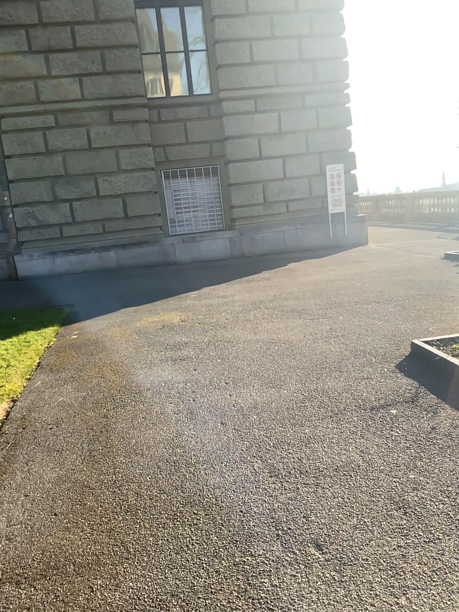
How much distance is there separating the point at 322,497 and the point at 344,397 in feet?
3.69

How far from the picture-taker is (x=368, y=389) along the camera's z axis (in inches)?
138

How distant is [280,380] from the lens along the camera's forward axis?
3.80 metres

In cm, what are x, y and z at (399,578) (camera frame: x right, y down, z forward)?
(63, 103, 187)

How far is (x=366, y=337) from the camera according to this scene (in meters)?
4.59

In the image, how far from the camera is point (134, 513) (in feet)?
7.84

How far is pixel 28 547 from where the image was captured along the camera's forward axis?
7.31 ft

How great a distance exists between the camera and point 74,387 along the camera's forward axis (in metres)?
4.04

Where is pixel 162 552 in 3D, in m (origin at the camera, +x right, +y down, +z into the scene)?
(-0.28, 1.06, 2.12)

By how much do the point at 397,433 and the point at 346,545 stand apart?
98cm

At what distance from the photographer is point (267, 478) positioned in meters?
2.57

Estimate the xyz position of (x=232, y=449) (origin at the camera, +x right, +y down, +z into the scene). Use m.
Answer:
(0.02, 0.85, 2.88)

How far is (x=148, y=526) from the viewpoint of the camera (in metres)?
2.30

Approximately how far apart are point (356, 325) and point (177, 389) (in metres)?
2.05

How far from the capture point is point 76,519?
2.39 metres

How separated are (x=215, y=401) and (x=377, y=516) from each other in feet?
4.99

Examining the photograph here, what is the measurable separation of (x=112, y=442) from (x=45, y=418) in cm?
71

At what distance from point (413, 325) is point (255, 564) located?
3348 mm
